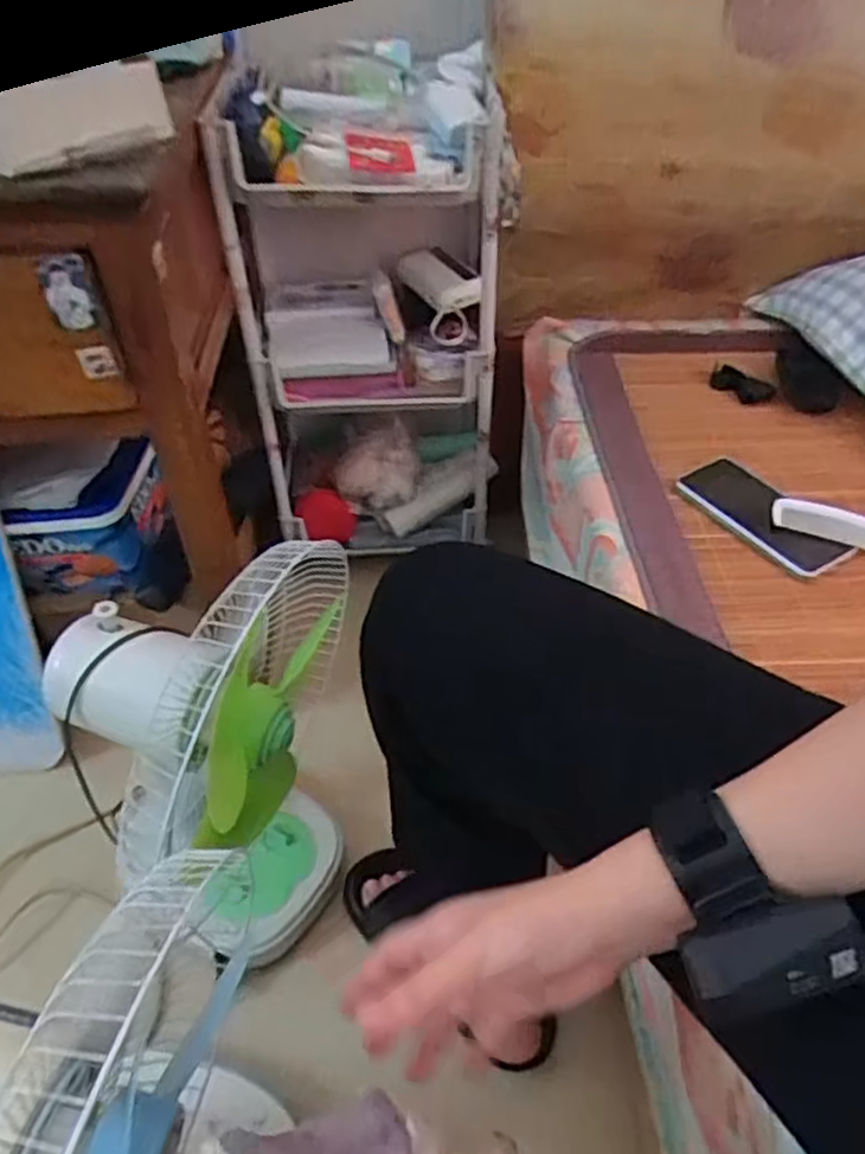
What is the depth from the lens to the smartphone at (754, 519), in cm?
74.8
